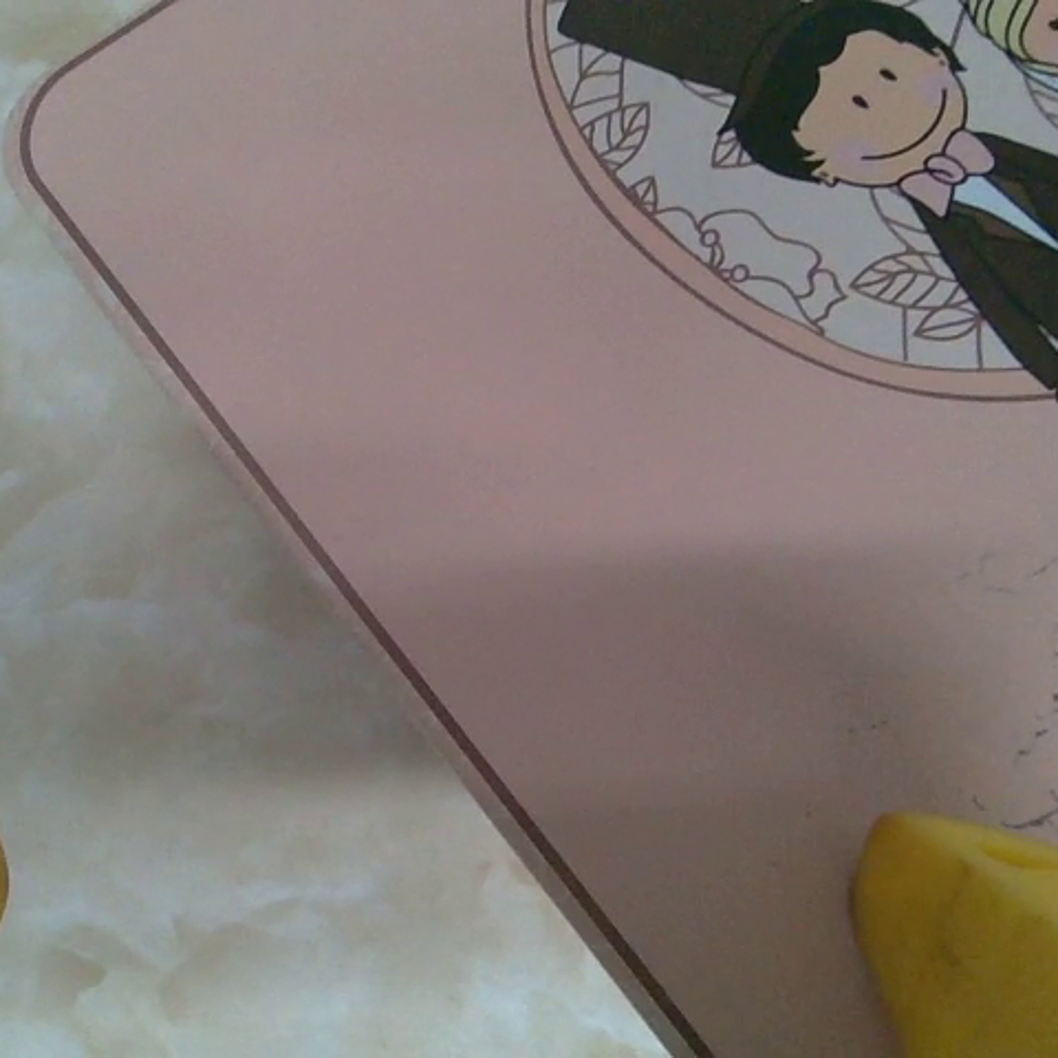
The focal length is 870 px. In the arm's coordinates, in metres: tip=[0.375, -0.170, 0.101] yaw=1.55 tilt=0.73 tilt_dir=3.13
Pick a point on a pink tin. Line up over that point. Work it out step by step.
Pink tin: at (616, 552)
Where the gripper would land: (434, 818)
Gap right in the image ≈ 0.023 m
Gap up in the image ≈ 0.036 m
Image right, in the arm's axes = (cos(yaw), sin(yaw)) = (cos(1.55), sin(1.55)) = (0.021, 1.000)
Image up, in the arm's axes = (-sin(yaw), cos(yaw)) = (-1.000, 0.021)
Move = gap right × image right + gap up × image up = 0.023 × (0.021, 1.000) + 0.036 × (-1.000, 0.021) = (-0.036, 0.024) m
New position = tip + move = (0.375, -0.170) + (-0.036, 0.024) = (0.339, -0.146) m
Distance to move = √((-0.036)² + 0.024²) = 0.043 m
Lined up before the move (within 0.02 m)? 0.043 ≥ 0.02, so no
